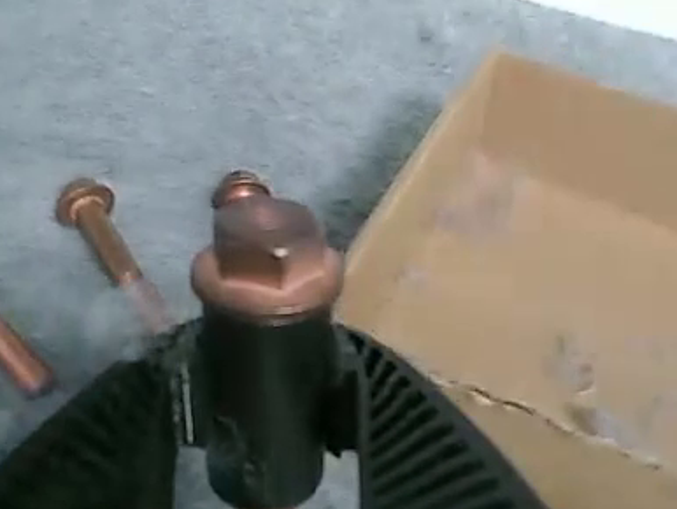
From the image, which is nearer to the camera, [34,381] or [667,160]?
[34,381]

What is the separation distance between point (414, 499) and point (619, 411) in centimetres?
18.5

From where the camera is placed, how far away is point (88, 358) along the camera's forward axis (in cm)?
24.2

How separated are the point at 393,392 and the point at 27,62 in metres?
0.311

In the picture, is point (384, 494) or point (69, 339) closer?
point (384, 494)

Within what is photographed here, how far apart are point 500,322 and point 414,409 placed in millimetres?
178

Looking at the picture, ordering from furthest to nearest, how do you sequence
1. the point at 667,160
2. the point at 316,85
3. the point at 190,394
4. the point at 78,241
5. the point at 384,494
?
the point at 316,85
the point at 667,160
the point at 78,241
the point at 190,394
the point at 384,494

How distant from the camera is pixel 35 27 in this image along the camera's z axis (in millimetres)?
385

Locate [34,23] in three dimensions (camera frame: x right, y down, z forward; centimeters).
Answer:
(-15.4, -11.6, 38.7)

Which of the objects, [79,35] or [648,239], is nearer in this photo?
[648,239]

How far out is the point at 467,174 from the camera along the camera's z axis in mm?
333

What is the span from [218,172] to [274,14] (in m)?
0.143

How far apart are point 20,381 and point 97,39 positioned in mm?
212

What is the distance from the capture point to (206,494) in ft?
0.711

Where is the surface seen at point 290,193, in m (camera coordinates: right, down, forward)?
(-0.019, -0.024, 0.315)

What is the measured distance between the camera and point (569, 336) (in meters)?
0.278

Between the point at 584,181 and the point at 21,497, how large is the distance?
293 mm

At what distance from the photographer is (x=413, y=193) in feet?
0.828

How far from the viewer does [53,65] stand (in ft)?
1.182

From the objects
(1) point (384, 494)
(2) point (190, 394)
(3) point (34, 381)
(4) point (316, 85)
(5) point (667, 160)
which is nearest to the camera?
(1) point (384, 494)

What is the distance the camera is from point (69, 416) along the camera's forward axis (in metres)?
0.099

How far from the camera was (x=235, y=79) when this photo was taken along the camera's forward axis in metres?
0.371

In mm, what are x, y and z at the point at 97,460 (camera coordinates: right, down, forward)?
(-28, 24, 94)
